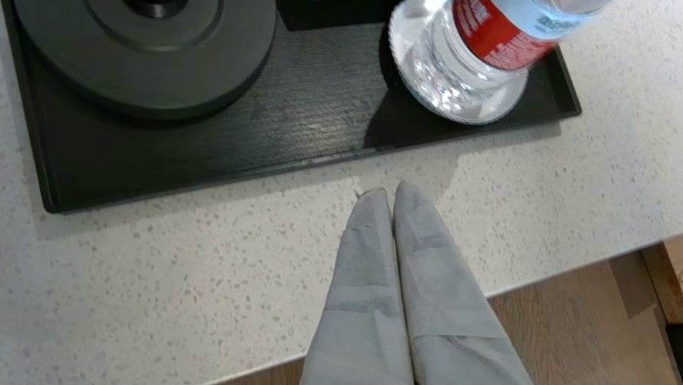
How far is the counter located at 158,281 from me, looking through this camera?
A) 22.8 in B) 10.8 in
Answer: B
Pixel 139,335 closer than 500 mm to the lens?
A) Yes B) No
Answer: A
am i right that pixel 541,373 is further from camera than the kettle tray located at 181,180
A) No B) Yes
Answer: B
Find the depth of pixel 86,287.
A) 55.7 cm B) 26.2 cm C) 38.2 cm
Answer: B
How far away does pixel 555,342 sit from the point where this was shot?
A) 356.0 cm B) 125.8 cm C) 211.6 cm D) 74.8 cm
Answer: B
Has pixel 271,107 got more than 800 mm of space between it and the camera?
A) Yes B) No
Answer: B
